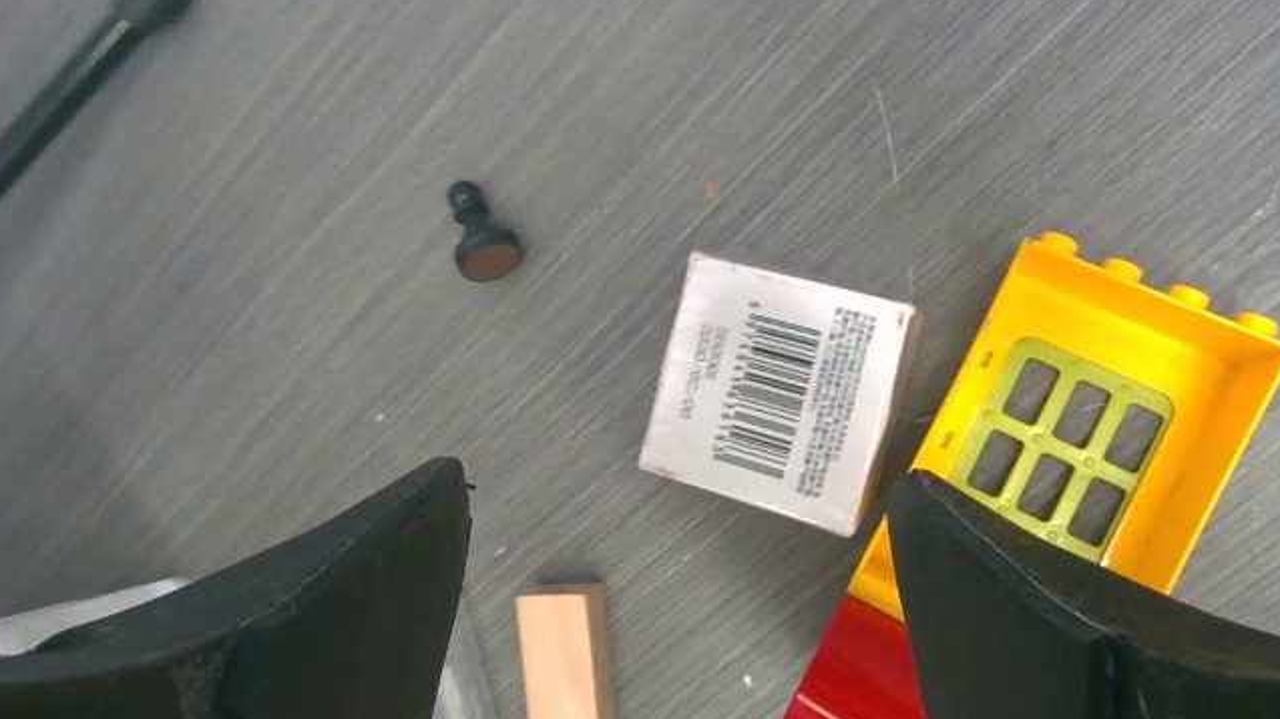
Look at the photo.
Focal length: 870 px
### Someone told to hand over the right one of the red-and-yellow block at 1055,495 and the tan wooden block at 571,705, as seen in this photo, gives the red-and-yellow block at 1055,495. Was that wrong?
No.

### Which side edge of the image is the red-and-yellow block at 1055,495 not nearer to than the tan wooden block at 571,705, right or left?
Left.

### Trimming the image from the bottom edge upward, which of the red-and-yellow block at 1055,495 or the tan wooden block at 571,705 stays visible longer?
The red-and-yellow block.

